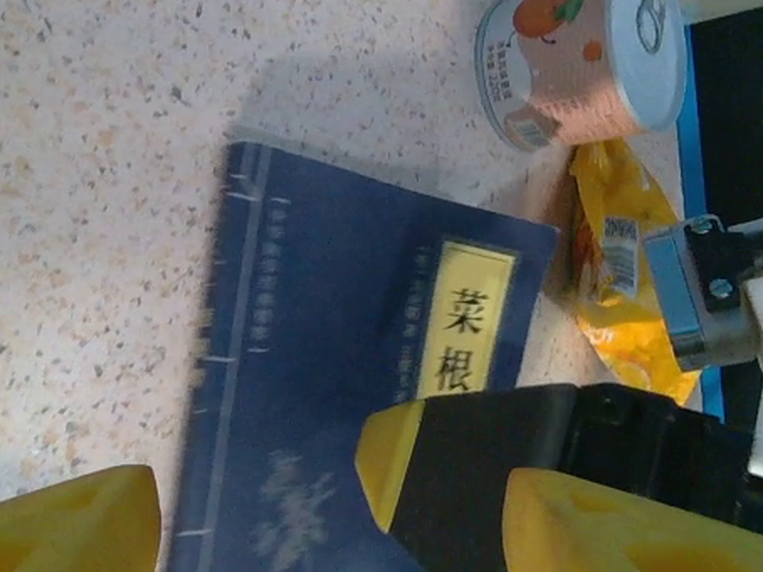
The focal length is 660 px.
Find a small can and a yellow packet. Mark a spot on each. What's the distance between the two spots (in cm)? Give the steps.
Small can: pixel (582, 47), depth ≈ 26.1 cm
Yellow packet: pixel (615, 248), depth ≈ 29.2 cm
Difference in the image plane ≈ 8.4 cm
Depth difference = 29.2 − 26.1 = 3.1 cm
Total distance = √(difference in the image plane² + depth difference²) = √(8.4² + 3.1²) = 9.0 cm
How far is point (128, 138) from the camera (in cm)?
18.4
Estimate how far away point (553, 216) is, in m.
0.336
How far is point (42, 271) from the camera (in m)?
0.167
